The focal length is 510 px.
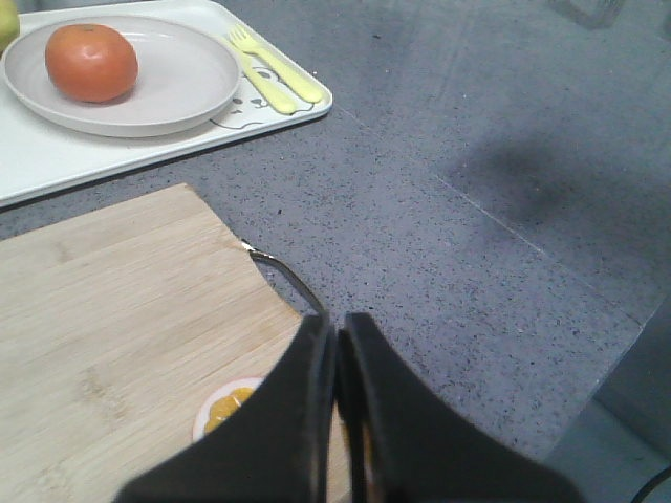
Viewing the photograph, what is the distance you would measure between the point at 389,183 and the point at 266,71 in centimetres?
20.1

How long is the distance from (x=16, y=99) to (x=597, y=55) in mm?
761

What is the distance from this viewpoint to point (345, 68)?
60.2 cm

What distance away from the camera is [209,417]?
0.259m

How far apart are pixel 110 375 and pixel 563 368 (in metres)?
0.280

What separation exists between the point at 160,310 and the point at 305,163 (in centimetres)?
20.1

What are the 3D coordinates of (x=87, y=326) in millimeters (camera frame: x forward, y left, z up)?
(287, 138, -54)

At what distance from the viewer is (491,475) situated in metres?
0.061

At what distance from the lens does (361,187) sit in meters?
0.445

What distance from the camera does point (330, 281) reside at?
36.2 cm

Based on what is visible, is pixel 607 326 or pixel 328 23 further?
pixel 328 23

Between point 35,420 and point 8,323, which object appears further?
point 8,323

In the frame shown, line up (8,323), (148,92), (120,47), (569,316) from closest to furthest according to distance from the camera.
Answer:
(8,323) < (569,316) < (120,47) < (148,92)

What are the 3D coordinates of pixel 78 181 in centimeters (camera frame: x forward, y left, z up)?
(37.4, 18.6, 3.4)

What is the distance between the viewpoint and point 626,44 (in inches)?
33.05

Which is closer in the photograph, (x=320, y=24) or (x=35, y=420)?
(x=35, y=420)

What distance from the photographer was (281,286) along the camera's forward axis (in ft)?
1.144

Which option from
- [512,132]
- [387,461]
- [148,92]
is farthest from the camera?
[512,132]

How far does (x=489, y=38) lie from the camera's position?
2.459ft

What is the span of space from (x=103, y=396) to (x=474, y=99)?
502mm

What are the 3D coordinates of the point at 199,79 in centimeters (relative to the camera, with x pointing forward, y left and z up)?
(51.7, 13.7, 15.0)

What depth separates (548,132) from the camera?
1.896 feet

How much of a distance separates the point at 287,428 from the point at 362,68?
57.9 centimetres
